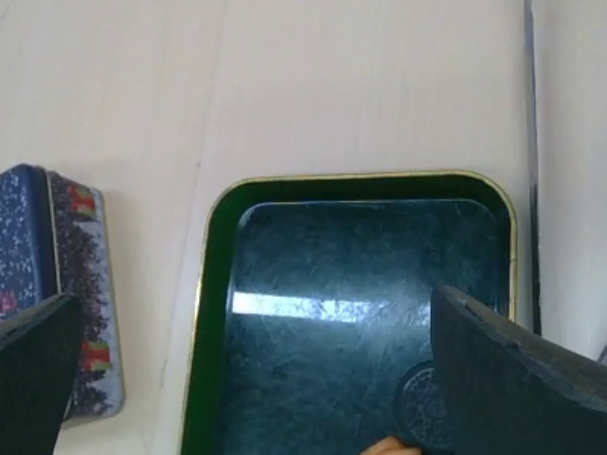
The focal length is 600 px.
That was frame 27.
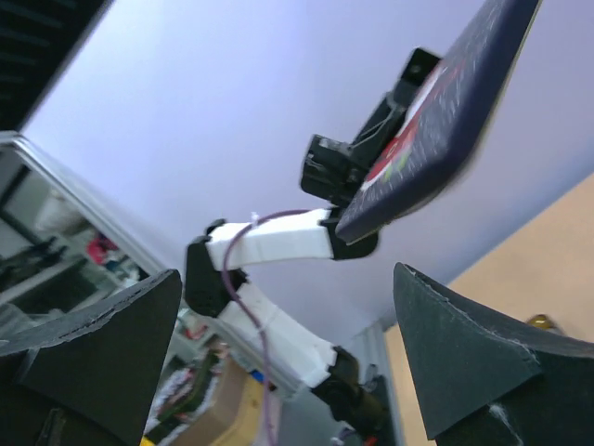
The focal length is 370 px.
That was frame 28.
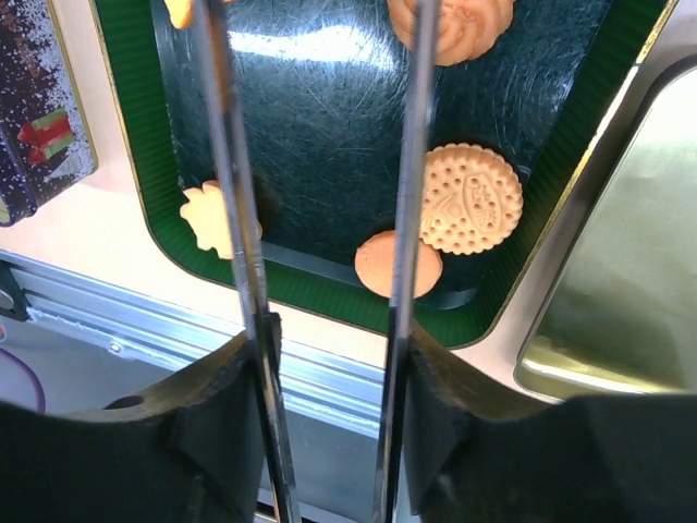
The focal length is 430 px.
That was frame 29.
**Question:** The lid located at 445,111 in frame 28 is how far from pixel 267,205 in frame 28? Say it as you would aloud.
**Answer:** Sixty-five centimetres.

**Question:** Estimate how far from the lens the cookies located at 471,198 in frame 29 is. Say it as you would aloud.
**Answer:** Seventeen centimetres.

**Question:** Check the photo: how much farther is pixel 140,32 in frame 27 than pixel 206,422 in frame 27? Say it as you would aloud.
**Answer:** Twelve centimetres.

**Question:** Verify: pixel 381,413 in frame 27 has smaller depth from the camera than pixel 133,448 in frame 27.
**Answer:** Yes.

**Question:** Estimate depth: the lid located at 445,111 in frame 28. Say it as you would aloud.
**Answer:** Seventeen centimetres.

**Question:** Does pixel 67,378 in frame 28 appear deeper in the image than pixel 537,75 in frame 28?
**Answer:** No.

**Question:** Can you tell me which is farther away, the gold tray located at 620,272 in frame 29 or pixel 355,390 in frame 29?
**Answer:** Pixel 355,390 in frame 29.

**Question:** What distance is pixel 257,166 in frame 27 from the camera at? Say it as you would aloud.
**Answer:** Forty centimetres.

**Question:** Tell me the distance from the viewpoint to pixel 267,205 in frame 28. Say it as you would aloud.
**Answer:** Eighty-one centimetres.

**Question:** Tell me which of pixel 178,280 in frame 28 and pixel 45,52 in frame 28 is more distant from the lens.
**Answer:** Pixel 45,52 in frame 28.

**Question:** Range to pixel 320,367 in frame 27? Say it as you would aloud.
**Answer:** Thirty-five centimetres.

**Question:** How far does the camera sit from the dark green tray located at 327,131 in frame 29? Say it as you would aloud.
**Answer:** Eighteen centimetres.

